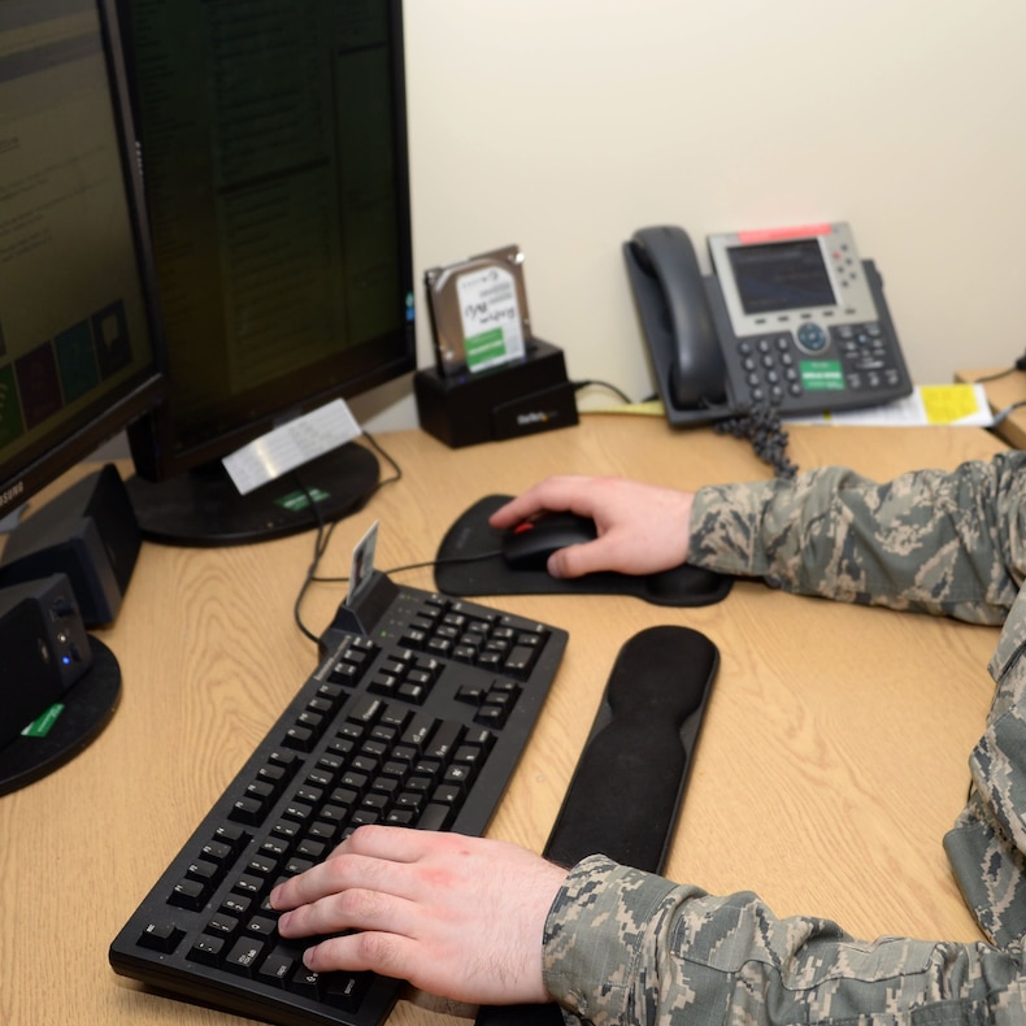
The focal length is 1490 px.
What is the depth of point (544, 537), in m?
1.349
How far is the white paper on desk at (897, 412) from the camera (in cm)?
172.3
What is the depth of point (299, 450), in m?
1.441
